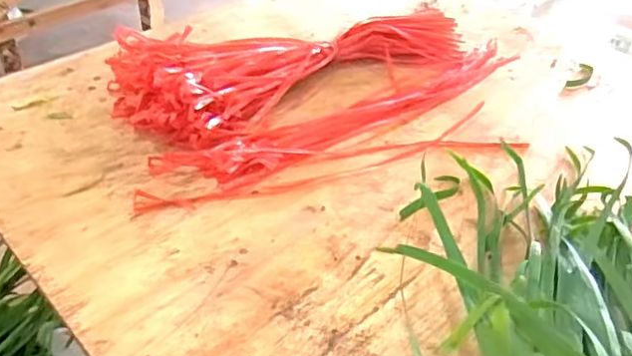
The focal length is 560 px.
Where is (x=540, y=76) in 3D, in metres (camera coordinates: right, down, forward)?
(0.231, -0.105, 0.571)

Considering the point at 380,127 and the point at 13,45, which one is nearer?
the point at 380,127

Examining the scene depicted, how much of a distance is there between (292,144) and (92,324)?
0.657ft

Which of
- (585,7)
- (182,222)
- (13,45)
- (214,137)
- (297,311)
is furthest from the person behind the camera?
(13,45)

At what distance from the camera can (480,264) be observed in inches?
15.06

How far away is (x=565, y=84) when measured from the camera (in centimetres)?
56.3

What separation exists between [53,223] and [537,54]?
50.3cm

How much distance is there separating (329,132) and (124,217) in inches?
7.05

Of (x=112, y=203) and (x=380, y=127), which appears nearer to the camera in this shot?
(x=112, y=203)

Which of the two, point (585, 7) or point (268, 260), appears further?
point (585, 7)

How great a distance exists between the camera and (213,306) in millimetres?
346

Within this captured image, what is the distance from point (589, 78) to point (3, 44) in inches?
48.00

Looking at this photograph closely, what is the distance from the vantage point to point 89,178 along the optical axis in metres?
0.424

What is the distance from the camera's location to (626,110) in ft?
1.768

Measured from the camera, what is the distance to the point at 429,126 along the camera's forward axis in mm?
494

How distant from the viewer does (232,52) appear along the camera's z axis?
487 mm

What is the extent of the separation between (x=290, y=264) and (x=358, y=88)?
231mm

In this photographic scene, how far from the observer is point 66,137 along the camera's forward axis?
0.458m

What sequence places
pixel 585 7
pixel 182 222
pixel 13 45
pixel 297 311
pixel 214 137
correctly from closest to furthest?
pixel 297 311, pixel 182 222, pixel 214 137, pixel 585 7, pixel 13 45

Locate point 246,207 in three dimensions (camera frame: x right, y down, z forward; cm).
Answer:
(-5.1, 2.2, 41.4)

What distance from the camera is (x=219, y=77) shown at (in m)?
0.459

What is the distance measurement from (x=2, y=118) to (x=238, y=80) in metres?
0.199

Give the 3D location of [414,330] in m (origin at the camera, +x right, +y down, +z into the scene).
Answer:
(0.060, 0.093, 0.341)
